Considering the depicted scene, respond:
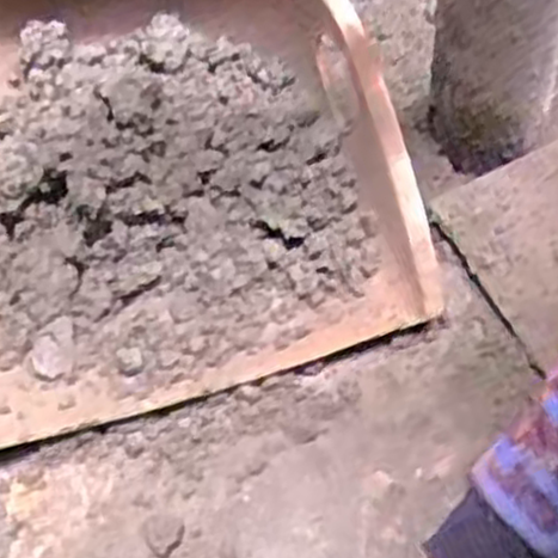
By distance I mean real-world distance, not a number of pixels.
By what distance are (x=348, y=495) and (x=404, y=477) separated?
4.0cm

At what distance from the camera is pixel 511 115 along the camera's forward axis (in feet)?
2.32

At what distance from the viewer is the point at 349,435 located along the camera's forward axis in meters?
0.64

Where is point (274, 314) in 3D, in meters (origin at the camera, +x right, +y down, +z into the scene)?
(-0.004, 0.026, 0.681)

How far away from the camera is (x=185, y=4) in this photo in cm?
80.3

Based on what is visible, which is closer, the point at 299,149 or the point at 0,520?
the point at 0,520

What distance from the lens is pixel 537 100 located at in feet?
2.30

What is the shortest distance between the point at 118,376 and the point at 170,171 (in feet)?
0.53

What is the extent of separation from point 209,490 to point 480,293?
24.3cm

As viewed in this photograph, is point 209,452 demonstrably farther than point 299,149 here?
No

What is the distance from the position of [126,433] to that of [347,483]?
0.16 metres

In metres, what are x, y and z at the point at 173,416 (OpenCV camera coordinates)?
(-0.075, 0.096, 0.650)

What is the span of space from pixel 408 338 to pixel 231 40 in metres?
0.33

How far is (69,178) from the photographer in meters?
0.69

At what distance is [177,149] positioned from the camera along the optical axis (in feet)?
2.30

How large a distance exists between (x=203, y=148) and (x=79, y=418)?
22.9 cm

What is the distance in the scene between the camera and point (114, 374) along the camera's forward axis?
0.66 meters

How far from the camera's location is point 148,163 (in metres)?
0.69

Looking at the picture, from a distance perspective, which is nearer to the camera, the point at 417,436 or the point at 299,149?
the point at 417,436

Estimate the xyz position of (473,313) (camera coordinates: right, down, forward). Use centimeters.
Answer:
(14.6, 2.5, 67.4)

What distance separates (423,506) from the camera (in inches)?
23.76
